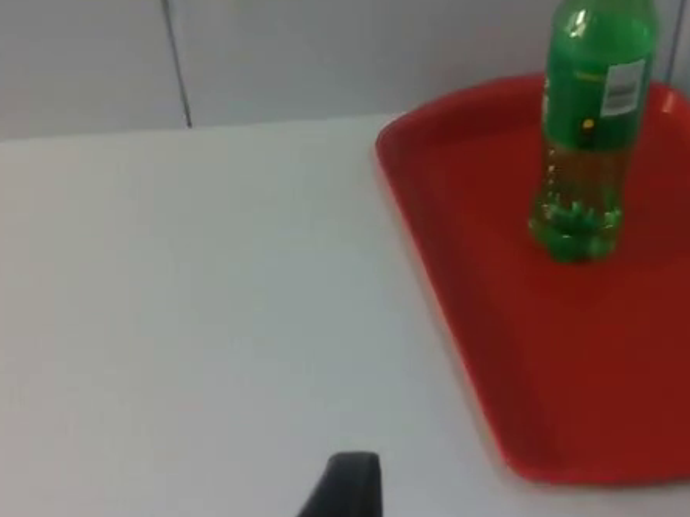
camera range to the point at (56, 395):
57.3cm
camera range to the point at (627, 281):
61.5cm
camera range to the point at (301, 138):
75.9cm
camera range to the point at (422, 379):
56.5cm
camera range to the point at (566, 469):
50.2cm
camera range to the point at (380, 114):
77.8cm
